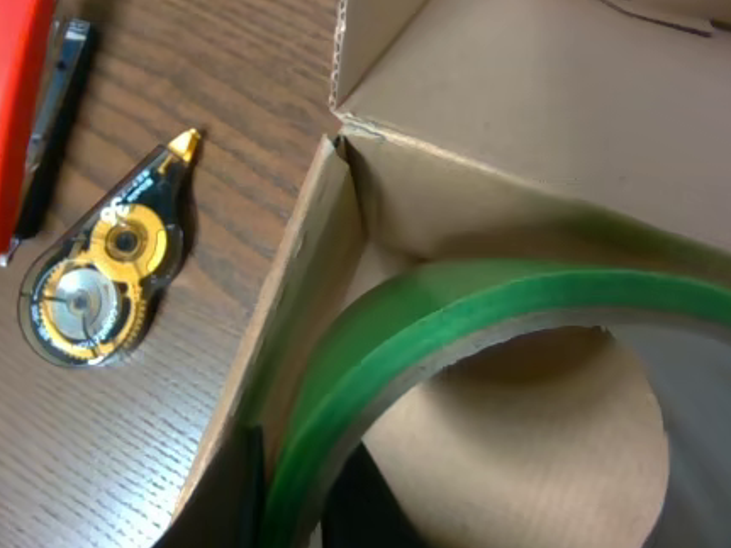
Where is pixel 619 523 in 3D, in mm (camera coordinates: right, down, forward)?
(79, 78, 184)

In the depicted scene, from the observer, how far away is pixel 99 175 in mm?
207

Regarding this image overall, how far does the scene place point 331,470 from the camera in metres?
0.073

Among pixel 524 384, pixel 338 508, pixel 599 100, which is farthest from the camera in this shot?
pixel 524 384

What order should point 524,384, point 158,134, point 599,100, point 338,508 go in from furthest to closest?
point 158,134 → point 524,384 → point 599,100 → point 338,508

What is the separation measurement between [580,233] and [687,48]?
0.098m

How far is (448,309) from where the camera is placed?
0.238ft

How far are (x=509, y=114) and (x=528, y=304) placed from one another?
5.6 centimetres

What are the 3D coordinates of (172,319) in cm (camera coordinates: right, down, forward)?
(-7.3, 1.7, 20.0)

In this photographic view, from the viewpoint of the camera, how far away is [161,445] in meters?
0.195

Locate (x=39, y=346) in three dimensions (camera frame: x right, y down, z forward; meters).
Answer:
(-0.124, 0.028, 0.198)

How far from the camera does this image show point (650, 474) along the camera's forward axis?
184mm

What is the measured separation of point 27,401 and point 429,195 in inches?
6.99

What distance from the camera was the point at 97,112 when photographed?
209 millimetres

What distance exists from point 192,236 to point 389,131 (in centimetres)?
12.1

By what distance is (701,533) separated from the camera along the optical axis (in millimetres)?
138

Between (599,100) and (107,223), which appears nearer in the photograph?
(599,100)

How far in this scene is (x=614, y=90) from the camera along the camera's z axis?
13.2 cm

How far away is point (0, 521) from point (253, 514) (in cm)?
18.6

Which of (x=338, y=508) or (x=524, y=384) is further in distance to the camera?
(x=524, y=384)

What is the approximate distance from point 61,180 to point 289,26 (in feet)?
0.358

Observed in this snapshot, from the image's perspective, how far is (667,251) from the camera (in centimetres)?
10.4

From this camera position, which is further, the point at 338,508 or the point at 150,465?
the point at 150,465
